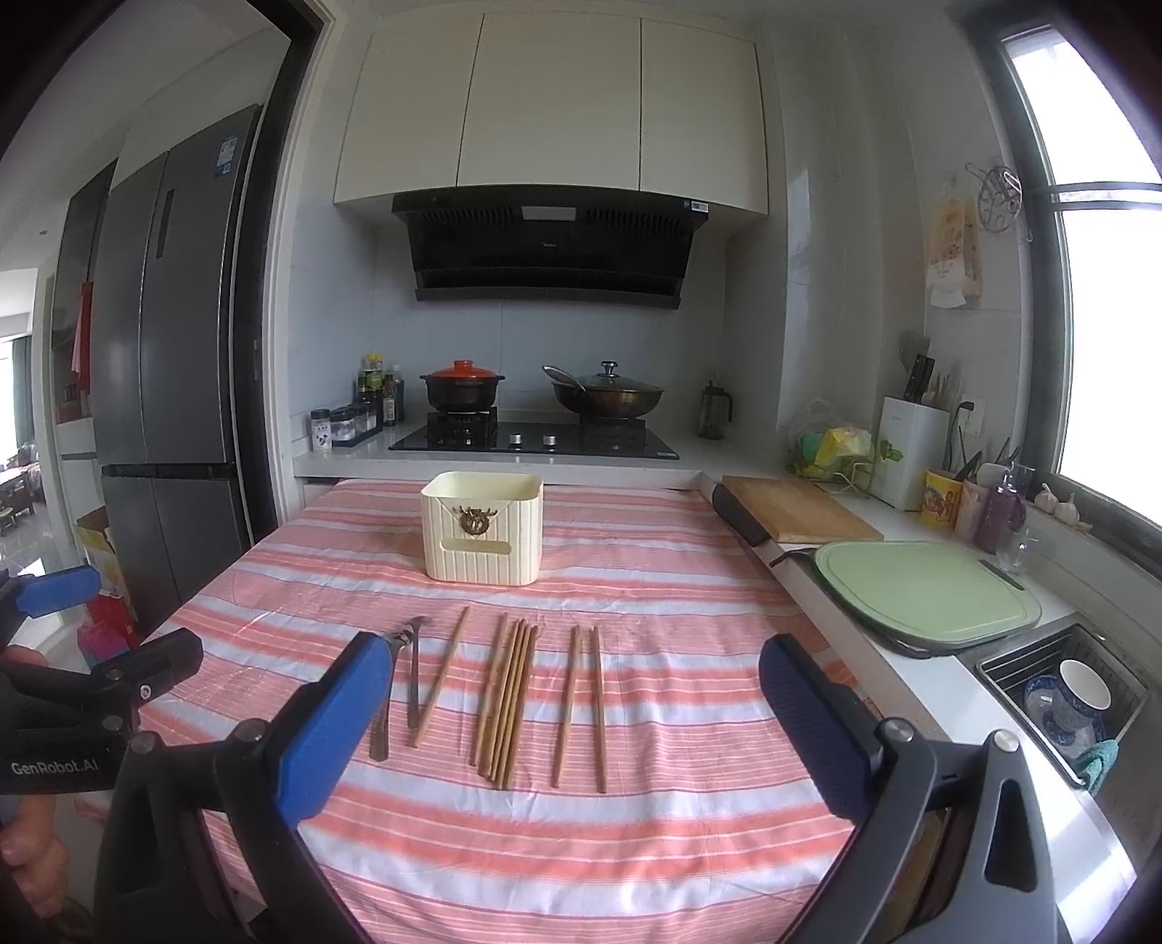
Between the fridge and the green cutting board seen at (934, 597), the one that lies farther from the camera is the fridge.
The physical width of the cream ribbed box comes out to six inches.
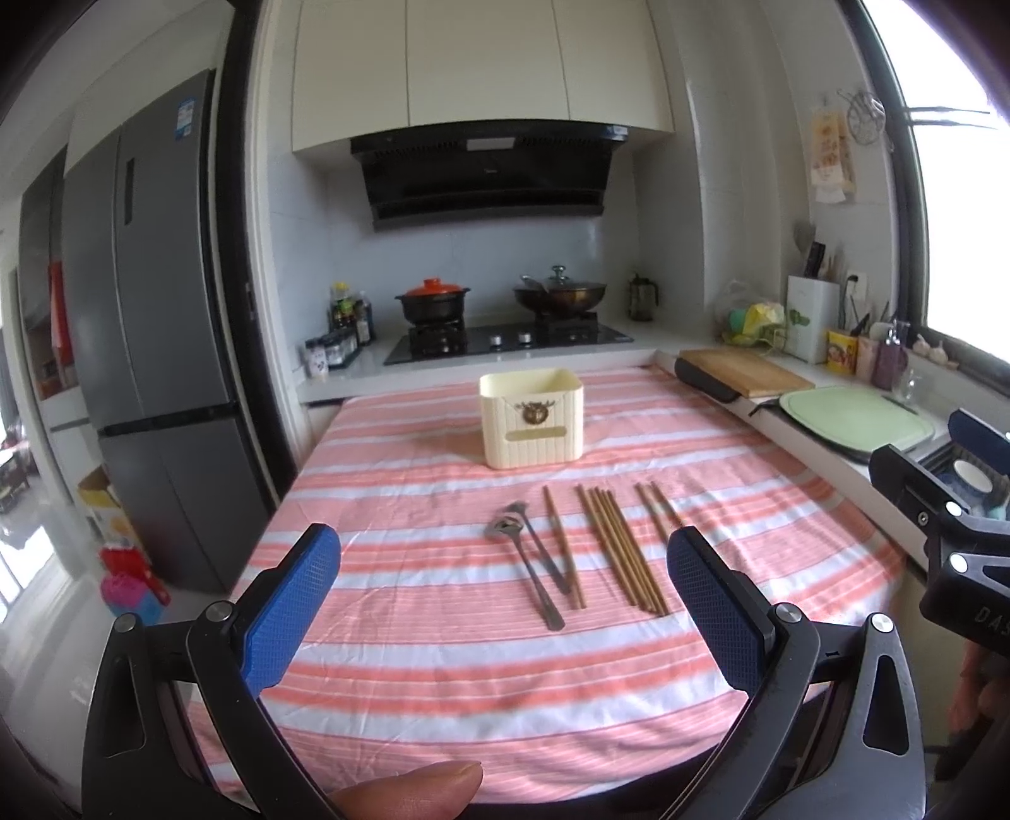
Between the metal spoon seen at (510, 528) and the cream utensil box seen at (531, 411), the one that lies farther from the camera is the cream utensil box.
The physical width of the cream utensil box seen at (531, 411) comes out to six inches.
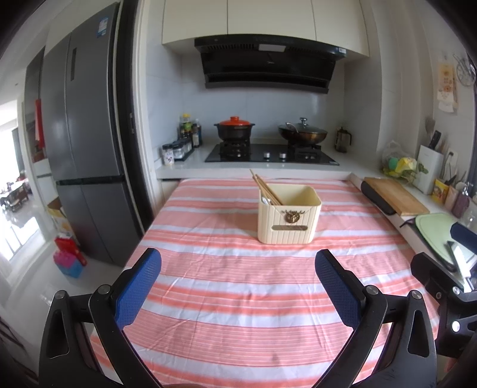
Between the wooden cutting board and the red-lidded pot, the one that lies farther from the camera is the red-lidded pot.
